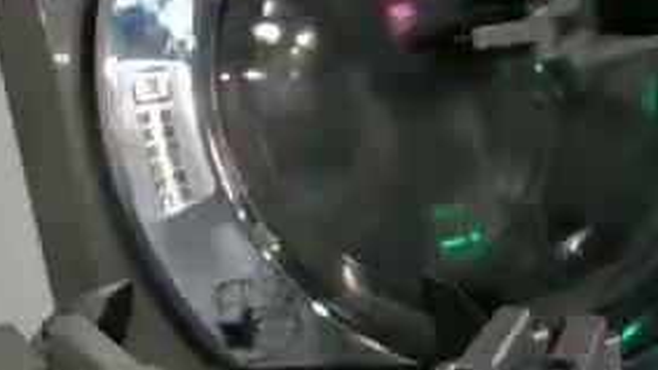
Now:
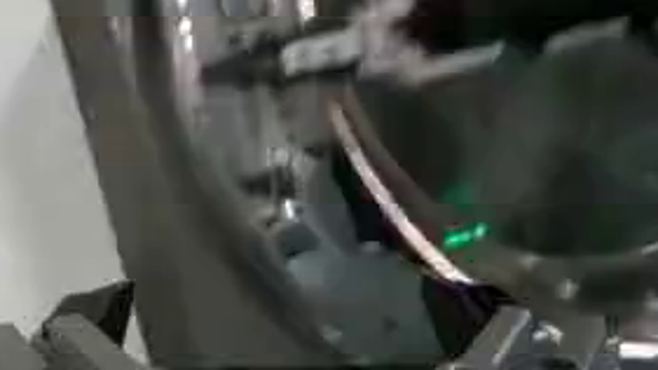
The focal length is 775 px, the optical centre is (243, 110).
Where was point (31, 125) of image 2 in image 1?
out of view
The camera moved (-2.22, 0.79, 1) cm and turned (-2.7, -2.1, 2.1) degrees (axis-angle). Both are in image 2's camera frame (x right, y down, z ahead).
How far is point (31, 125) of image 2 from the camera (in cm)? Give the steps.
Match in image 1: out of view, so can't triangulate
Depth ≈ 136.1 cm
